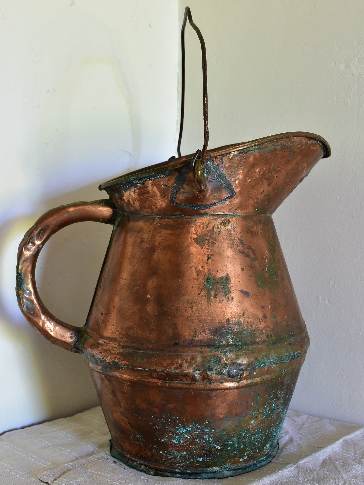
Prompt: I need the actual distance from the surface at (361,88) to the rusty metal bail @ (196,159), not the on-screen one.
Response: Just about 28.9 centimetres.

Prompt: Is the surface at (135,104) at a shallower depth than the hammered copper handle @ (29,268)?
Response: no

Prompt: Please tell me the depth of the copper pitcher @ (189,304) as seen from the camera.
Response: Around 68.1 centimetres.

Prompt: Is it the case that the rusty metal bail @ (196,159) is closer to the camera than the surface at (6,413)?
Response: yes

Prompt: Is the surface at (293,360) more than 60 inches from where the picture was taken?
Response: no

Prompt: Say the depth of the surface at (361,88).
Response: I'd estimate 83.0 centimetres.

